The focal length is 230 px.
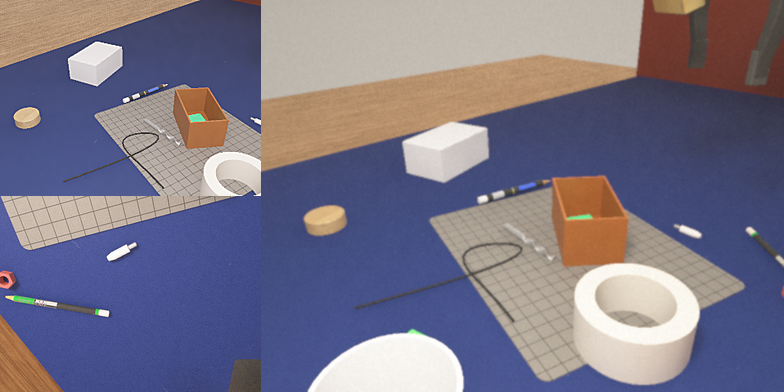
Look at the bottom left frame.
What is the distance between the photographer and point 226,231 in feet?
0.914

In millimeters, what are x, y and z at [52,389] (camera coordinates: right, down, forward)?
(-215, 262, 631)

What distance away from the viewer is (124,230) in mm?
278

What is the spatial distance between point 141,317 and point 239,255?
0.149m

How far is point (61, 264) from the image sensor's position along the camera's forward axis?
292 mm

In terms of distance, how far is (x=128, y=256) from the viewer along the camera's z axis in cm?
28.9

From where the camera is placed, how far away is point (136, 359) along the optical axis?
1.131 ft

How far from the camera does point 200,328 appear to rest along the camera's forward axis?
0.326m

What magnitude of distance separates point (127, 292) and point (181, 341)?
0.109m

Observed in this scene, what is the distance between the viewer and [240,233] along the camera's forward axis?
0.917ft

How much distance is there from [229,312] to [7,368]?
487 millimetres

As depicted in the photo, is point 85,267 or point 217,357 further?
point 217,357

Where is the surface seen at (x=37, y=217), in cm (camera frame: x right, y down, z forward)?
(-10.9, -8.9, 27.1)

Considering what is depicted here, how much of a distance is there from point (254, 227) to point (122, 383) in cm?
28.4

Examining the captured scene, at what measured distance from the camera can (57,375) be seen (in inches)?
13.97

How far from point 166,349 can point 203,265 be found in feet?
0.432

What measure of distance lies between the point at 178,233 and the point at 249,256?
0.095 meters

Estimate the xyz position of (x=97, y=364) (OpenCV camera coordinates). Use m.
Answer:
(-0.050, 0.106, 0.348)

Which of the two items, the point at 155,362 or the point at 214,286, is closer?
the point at 214,286

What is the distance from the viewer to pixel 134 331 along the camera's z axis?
0.327m
